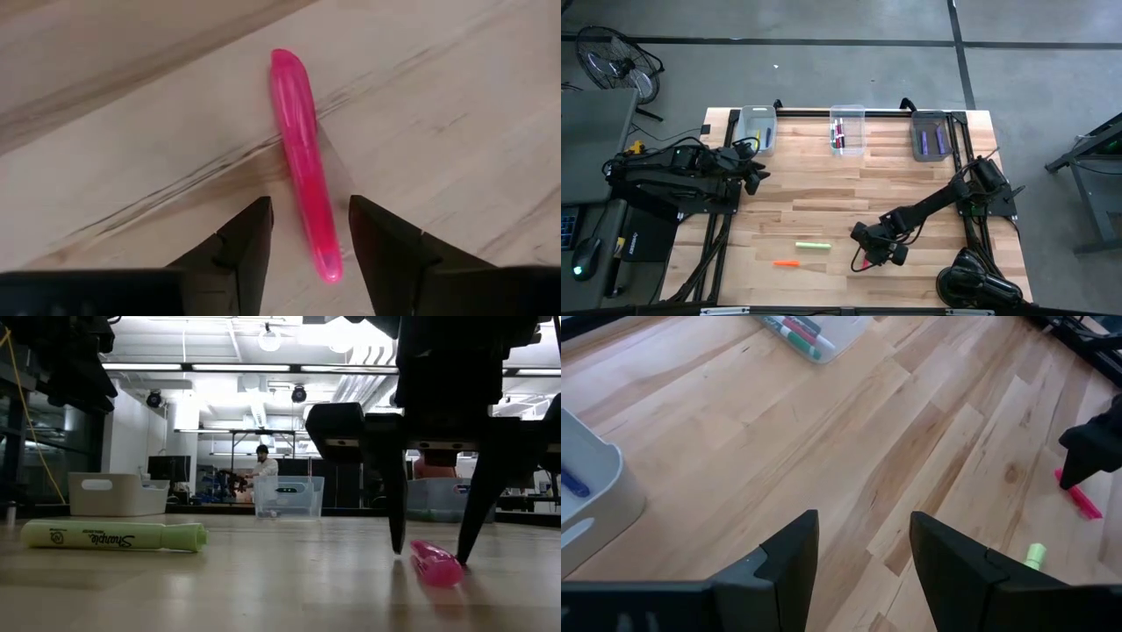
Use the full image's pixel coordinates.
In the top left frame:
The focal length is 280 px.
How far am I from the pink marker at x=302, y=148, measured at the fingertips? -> The gap is 2.4 cm.
